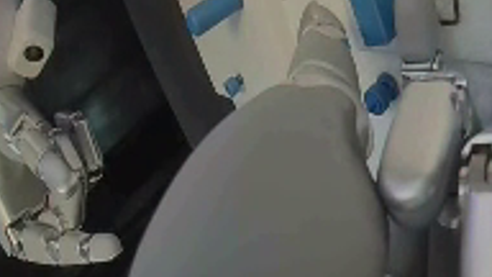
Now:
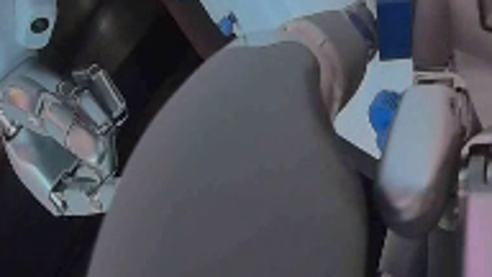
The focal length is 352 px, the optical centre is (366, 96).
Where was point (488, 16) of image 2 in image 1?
out of view
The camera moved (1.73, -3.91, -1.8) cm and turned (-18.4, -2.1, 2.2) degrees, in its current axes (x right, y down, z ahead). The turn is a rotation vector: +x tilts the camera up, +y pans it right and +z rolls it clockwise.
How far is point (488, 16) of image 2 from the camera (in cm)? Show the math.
In image 1: out of view, so can't triangulate
Depth: about 11.7 cm
